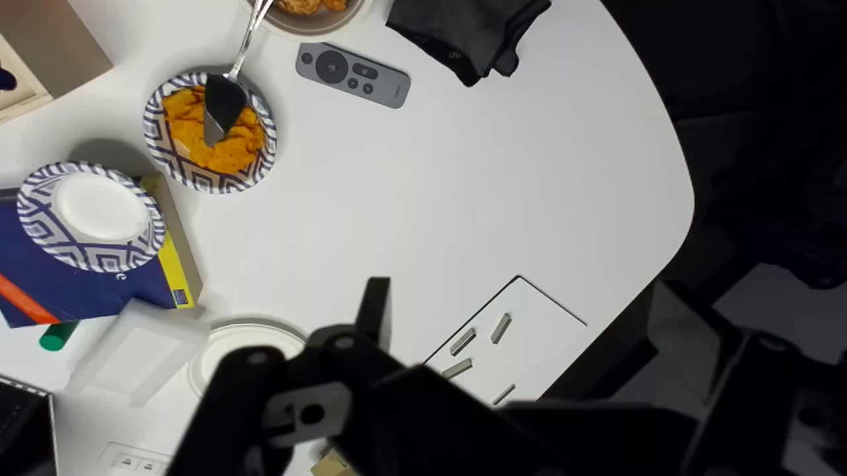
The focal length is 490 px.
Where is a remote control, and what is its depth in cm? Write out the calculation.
Pixel: (333, 67)
Edge pixels: (298, 54), (407, 93)
Size in the image = sqrt((407 - 298)**2 + (93 - 54)**2) = 116 px
Real size ~ 14.0 cm
Depth = focal length * real size / size in the image = 490 * 14.0 / 116 = 59.1 cm
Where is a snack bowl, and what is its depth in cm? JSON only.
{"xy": [198, 177], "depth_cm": 61.4}
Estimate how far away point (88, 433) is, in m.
0.86
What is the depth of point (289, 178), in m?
0.67
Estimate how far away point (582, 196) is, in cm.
75.6
